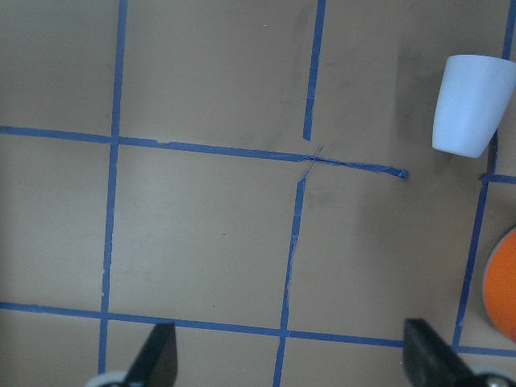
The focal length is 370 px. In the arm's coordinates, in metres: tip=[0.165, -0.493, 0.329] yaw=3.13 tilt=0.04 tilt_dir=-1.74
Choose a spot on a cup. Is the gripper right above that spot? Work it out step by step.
Cup: pixel (470, 106)
Going straight down, the gripper lands at: (269, 223)
Gap right in the picture ≈ 0.222 m
Gap up in the picture ≈ 0.135 m
Picture right, in the arm's axes = (cos(yaw), sin(yaw)) = (cos(3.13), sin(3.13)) = (-1.000, 0.012)
Picture up, in the arm's axes = (-sin(yaw), cos(yaw)) = (-0.012, -1.000)
Move = gap right × picture right + gap up × picture up = 0.222 × (-1.000, 0.012) + 0.135 × (-0.012, -1.000) = (-0.224, -0.132) m
New position = tip + move = (0.165, -0.493) + (-0.224, -0.132) = (-0.059, -0.625) m
Length of the move = √((-0.224)² + (-0.132)²) = 0.260 m
Lined up (within 0.02 m)? 0.260 ≥ 0.02, so no
